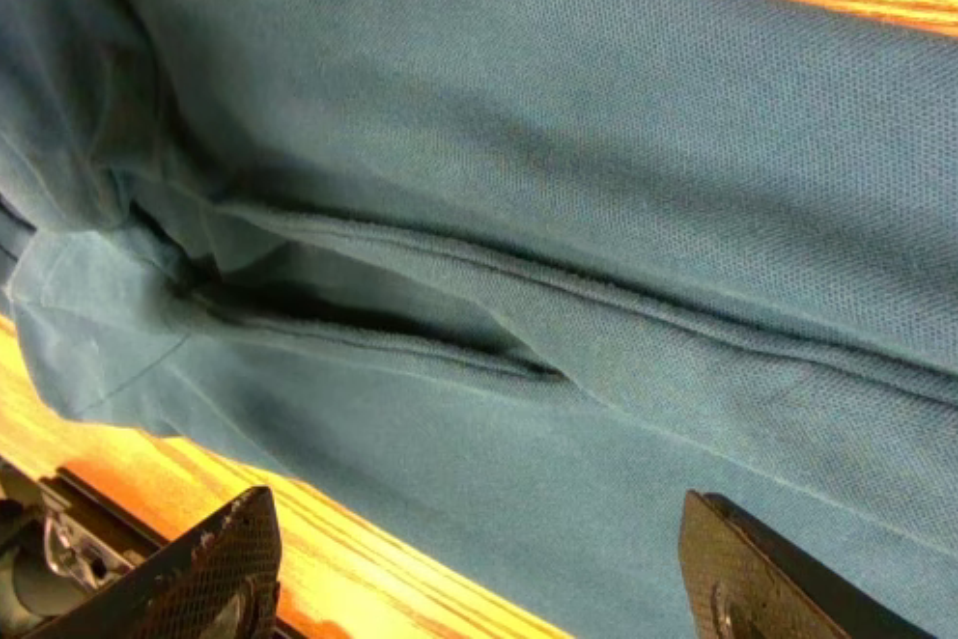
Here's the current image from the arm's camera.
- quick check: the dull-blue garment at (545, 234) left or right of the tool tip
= right
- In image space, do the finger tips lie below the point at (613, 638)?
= no
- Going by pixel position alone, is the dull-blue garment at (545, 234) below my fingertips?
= no
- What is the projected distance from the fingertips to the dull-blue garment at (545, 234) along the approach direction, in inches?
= 3.5
